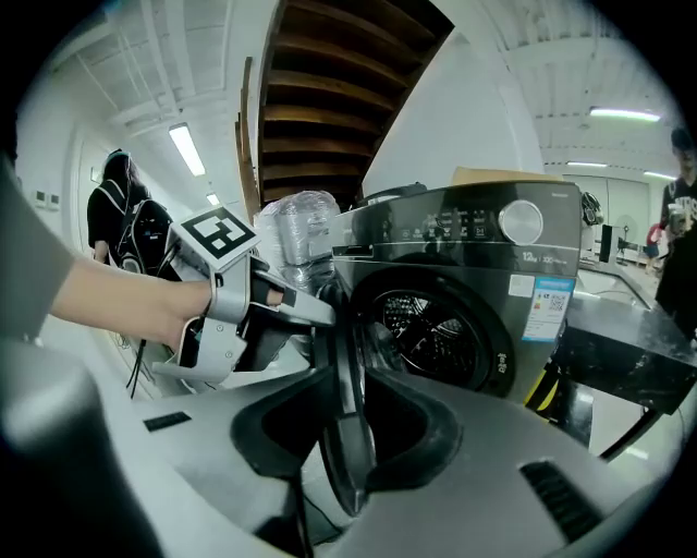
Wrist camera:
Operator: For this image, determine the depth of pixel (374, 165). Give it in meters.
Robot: ~1.614 m
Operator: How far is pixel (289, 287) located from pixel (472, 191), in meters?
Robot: ~0.290 m
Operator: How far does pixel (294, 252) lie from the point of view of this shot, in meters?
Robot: ~0.909 m
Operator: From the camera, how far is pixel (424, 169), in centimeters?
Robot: ~119.3 cm
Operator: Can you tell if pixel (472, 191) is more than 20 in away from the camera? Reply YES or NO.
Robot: NO
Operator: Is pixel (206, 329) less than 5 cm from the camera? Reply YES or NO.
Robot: NO
